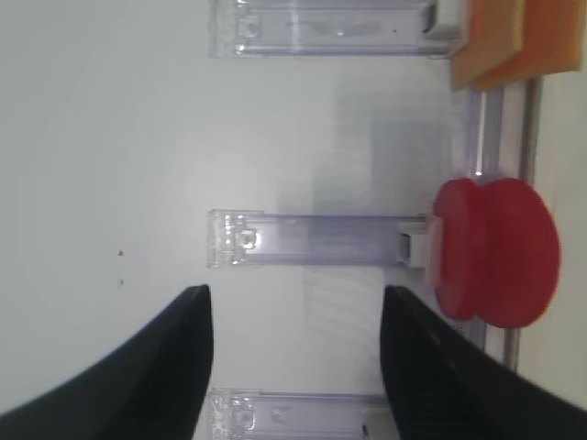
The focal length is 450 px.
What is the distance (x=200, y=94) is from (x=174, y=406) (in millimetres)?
241

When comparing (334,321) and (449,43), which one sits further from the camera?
(334,321)

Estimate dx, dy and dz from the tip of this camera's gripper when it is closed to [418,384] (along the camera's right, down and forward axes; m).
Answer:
(0.024, 0.009, -0.031)

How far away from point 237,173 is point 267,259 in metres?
0.062

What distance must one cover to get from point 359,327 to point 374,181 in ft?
0.331

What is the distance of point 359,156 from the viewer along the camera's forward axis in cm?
29.8

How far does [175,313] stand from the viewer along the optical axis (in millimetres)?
99

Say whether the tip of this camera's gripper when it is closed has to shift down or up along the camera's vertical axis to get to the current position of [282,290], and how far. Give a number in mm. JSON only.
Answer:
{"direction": "down", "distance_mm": 34}

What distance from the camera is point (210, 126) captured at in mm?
300

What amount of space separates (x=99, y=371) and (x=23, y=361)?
30.3 cm

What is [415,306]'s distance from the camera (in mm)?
103

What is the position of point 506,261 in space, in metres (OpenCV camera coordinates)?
(0.108, 0.032, 0.230)

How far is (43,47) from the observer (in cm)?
30.0

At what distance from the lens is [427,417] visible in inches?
3.35

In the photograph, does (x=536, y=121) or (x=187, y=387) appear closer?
(x=187, y=387)

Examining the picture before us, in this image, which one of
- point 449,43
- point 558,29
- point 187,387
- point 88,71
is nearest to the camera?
point 187,387

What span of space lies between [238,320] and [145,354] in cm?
23.6

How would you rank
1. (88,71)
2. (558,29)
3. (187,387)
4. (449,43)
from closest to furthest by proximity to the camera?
(187,387) < (558,29) < (449,43) < (88,71)

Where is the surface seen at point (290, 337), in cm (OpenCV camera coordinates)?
(-0.3, 9.6, 31.1)

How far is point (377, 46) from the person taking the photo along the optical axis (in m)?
0.290

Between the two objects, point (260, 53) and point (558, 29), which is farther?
point (260, 53)

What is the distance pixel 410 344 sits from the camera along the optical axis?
0.310 ft

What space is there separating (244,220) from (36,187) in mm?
144

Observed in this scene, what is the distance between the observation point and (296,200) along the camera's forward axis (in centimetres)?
30.2

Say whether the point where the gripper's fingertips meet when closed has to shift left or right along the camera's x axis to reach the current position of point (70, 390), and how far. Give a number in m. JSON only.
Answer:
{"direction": "left", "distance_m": 0.036}

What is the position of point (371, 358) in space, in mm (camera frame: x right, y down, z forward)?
(53, 109, 310)

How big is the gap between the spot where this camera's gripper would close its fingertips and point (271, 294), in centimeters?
19.2
